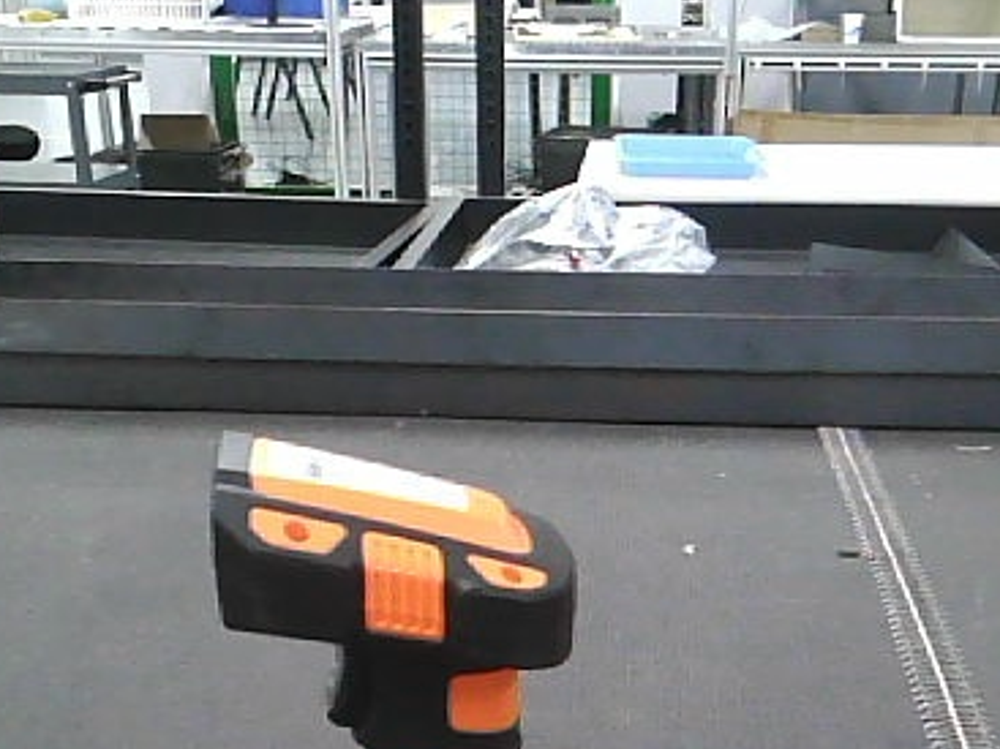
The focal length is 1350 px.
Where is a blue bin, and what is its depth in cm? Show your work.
Pixel: (647, 153)
Edges: (619, 153), (760, 159)
Apparent size = sqrt((760 - 619)^2 + (159 - 153)^2) = 141 px
Actual size: about 24.1 cm
Depth = focal length * actual size / apparent size = 1350 * 24.1 / 141 = 230.7 cm
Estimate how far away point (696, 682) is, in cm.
61.9
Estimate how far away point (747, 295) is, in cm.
117.0
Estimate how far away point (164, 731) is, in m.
0.580
